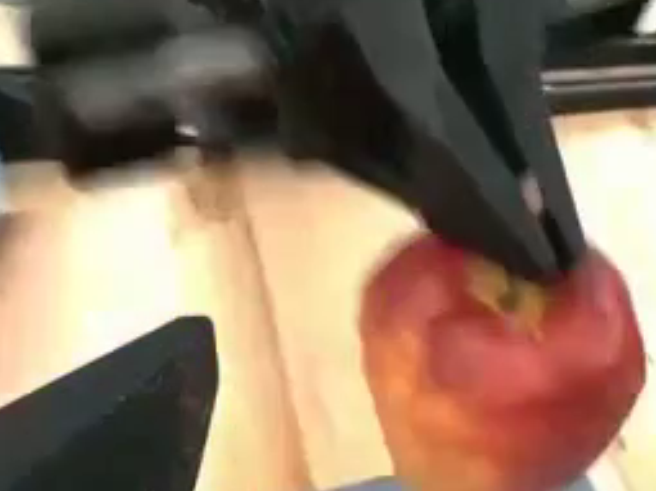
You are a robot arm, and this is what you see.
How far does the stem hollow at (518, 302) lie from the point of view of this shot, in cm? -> Roughly 17.9 cm.
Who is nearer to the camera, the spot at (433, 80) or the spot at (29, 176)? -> The spot at (433, 80).
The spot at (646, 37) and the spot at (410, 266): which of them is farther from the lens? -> The spot at (646, 37).
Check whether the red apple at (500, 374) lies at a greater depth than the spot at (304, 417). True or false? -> False.
